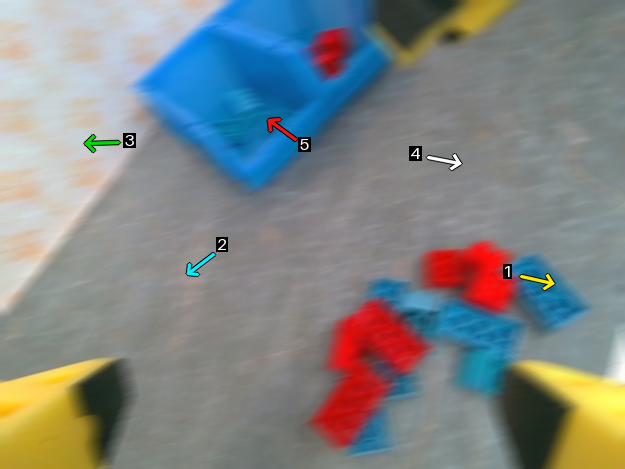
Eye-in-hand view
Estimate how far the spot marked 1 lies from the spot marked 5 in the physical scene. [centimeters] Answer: roughly 40.3 cm
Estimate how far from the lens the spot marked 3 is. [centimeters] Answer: roughly 60.5 cm
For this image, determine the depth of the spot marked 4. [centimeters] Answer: roughly 44.0 cm
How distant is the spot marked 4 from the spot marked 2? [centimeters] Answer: roughly 35.6 cm
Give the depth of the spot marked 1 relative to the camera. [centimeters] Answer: roughly 33.2 cm
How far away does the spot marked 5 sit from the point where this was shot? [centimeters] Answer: roughly 55.0 cm
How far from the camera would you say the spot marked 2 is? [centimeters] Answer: roughly 49.2 cm
